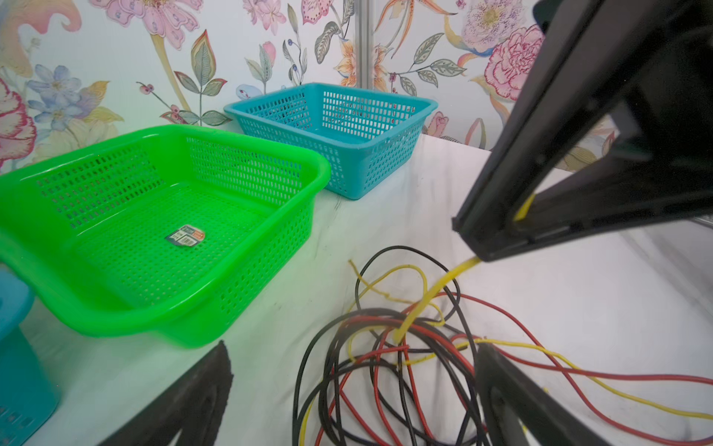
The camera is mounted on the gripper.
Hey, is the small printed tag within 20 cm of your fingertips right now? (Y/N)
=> N
